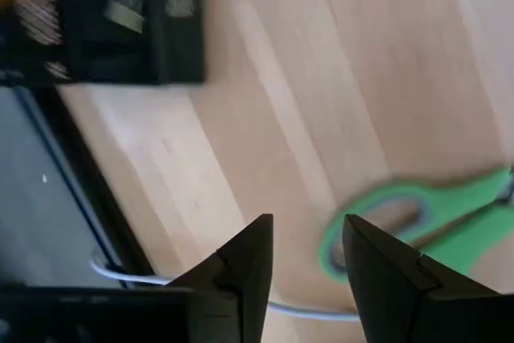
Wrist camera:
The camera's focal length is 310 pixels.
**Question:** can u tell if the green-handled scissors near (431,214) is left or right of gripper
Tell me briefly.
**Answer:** Hmm, right.

